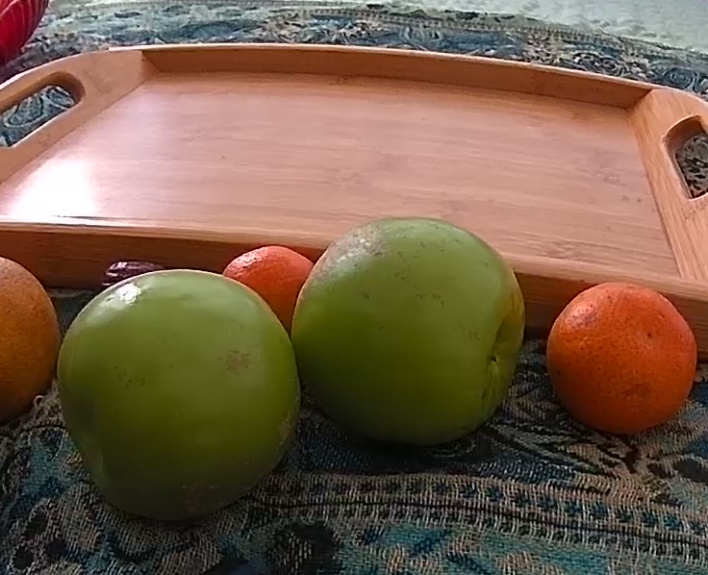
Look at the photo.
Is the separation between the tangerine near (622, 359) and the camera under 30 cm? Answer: yes
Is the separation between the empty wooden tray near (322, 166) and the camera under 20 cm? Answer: no
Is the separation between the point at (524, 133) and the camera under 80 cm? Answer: yes
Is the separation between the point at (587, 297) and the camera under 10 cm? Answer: no
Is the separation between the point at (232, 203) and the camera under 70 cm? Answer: yes
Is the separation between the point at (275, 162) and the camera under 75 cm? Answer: yes
